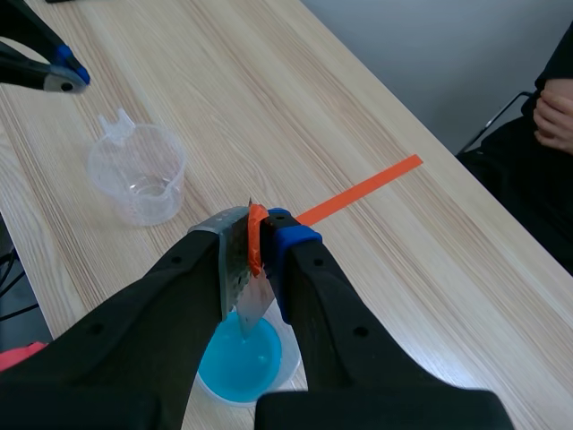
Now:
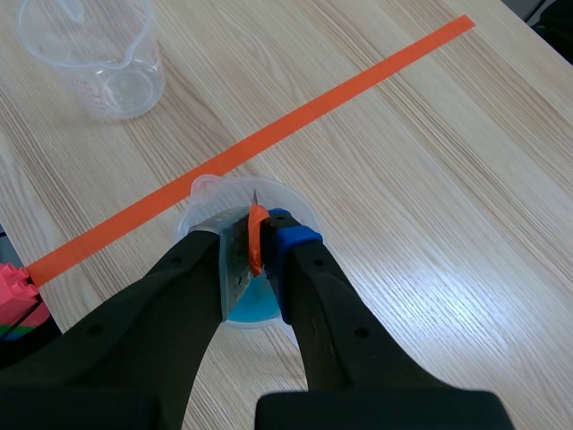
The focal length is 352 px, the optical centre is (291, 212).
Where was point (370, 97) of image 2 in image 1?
[341, 216]
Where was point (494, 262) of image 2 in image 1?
[434, 356]
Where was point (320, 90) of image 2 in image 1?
[302, 208]
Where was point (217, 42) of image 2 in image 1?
[225, 166]
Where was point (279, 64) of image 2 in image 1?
[272, 186]
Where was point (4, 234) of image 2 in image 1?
[40, 315]
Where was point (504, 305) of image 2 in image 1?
hidden
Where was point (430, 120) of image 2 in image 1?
[387, 237]
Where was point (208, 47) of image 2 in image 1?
[218, 170]
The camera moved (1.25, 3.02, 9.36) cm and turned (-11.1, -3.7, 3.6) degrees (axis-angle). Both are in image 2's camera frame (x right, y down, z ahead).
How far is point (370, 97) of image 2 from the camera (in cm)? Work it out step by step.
In image 1: (341, 216)
Lens distortion: small
Without the rotation = (341, 216) rotated by (11.1, 3.7, -3.6) degrees = (364, 143)
Parallax in y = 143 - 97 = 46 px
Pixels from centre = 143 - 212 = -69 px
Depth = (focal length * move down - pixels from centre * move ahead) / parallax = (352 * 3.02 - (-69) * 9.36) / 46 = (1063.04 - (-645.84)) / 46 = 1708.88 / 46 = 37.1 cm
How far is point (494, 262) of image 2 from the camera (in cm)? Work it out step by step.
In image 1: (434, 356)
Lens distortion: small
Without the rotation = (434, 356) rotated by (11.1, 3.7, -3.6) degrees = (459, 275)
Parallax in x = 459 - 494 = -35 px
Pixels from centre = 459 - 291 = 168 px
Depth = (focal length * move right - pixels from centre * move ahead) / parallax = (352 * 1.25 - 168 * 9.36) / (-35) = (440 - 1572.48) / (-35) = -1132.48 / (-35) = 32.4 cm
